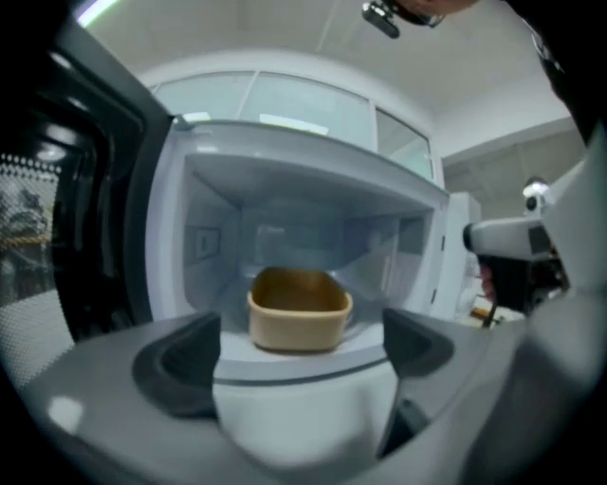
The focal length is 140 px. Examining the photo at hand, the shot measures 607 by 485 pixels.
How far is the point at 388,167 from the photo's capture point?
0.122m

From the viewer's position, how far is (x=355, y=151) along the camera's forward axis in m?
0.111

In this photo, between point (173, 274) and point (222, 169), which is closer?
point (173, 274)

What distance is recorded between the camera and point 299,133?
99mm

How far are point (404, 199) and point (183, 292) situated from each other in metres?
0.253

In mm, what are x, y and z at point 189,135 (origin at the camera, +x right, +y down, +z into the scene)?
(-95, -88, 81)

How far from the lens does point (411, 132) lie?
3.883ft

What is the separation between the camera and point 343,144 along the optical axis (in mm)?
108

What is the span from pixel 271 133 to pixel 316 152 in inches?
1.56

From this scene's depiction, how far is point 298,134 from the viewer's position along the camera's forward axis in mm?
99

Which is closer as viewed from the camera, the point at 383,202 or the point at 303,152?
the point at 303,152

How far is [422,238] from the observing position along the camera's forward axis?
17.1 centimetres

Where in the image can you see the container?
(300, 308)

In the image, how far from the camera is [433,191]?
0.143 meters

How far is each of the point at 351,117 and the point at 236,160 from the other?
4.547ft

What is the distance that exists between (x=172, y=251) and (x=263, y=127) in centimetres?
12.4

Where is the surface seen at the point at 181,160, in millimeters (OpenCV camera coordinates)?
(-100, -67, 84)

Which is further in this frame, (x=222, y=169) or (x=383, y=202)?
(x=383, y=202)
